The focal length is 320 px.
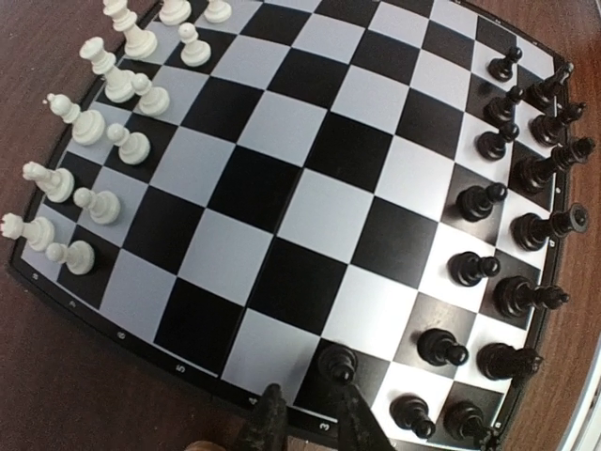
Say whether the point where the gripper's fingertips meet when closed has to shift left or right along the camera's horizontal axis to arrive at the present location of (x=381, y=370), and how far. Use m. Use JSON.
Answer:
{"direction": "right", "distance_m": 0.029}

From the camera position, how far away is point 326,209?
0.430 feet

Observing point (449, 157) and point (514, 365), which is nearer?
point (514, 365)

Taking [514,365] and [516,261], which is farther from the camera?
[516,261]

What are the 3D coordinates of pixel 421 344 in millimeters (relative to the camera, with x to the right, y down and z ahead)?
(47, 46, 121)

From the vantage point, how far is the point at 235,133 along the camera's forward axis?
0.447 ft

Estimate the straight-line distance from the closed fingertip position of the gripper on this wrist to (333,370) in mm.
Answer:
25

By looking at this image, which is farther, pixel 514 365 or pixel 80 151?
pixel 80 151

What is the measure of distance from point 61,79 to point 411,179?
243mm

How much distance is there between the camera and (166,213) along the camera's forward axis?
0.424ft

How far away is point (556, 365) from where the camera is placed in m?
0.136

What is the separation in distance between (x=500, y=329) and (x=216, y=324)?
12.6 cm

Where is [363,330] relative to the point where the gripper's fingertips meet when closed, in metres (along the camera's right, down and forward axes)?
(0.021, -0.014, 0.030)

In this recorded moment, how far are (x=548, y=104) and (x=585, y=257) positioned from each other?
9.8 cm

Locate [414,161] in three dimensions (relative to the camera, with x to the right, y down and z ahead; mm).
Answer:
(48, -33, 136)

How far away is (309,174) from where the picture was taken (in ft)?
0.438

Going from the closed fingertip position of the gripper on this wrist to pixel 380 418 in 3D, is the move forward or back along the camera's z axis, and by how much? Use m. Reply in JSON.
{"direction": "forward", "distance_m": 0.023}

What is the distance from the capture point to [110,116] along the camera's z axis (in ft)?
0.450

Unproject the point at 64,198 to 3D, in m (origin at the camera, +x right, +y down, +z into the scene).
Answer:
(-0.123, -0.018, 0.127)

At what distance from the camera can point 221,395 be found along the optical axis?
0.384ft

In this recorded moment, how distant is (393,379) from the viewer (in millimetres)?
119

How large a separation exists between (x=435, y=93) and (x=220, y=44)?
4.61 inches

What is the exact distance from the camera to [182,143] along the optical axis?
13.5cm

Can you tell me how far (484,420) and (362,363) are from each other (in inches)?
2.77

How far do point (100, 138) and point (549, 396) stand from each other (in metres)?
0.290
